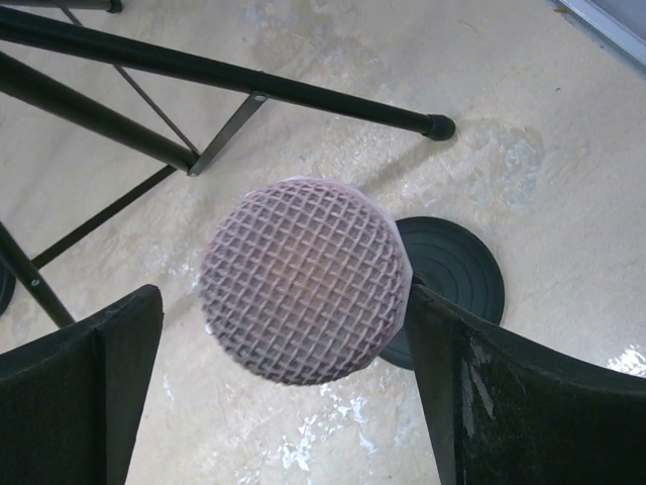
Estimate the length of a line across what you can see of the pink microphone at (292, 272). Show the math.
Real size ≈ 5.0 cm
Edge pixels: (227, 215), (381, 349)
Size in the image = √((381 − 227)² + (349 − 215)²) = 204 px
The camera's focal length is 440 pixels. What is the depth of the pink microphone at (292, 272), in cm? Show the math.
Depth = focal length × real size / size in the image = 440 × 5.0 / 204 = 10.8 cm
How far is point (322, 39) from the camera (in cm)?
37.4
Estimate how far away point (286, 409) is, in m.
0.357
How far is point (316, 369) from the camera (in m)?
0.105
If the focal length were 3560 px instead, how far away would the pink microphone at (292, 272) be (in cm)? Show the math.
Depth = focal length × real size / size in the image = 3560 × 5.0 / 204 = 87.3 cm
